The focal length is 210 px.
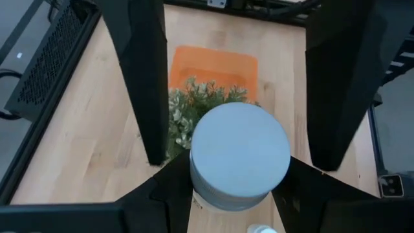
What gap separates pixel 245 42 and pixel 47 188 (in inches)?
21.96

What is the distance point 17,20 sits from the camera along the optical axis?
62.56 inches

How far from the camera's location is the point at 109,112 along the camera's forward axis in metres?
0.463

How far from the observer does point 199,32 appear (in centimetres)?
56.9

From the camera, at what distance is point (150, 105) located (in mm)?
63

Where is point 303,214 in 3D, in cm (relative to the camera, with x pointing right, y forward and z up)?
(3.2, 7.0, -3.2)

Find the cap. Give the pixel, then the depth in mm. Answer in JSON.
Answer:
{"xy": [239, 152], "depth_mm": 68}

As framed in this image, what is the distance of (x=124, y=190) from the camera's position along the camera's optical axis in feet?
1.331

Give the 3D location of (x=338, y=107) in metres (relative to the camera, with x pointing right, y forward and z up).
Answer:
(0.043, 0.069, 0.004)

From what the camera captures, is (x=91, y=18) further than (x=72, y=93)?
Yes

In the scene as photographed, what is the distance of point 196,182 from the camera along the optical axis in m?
0.078

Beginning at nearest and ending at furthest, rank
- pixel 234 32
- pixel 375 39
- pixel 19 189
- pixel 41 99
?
pixel 375 39
pixel 19 189
pixel 234 32
pixel 41 99

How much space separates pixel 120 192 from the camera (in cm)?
40.4

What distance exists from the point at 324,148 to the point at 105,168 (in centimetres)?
43.5

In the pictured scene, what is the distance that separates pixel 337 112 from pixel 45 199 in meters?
0.499

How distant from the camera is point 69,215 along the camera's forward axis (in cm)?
3.5

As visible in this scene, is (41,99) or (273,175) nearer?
(273,175)
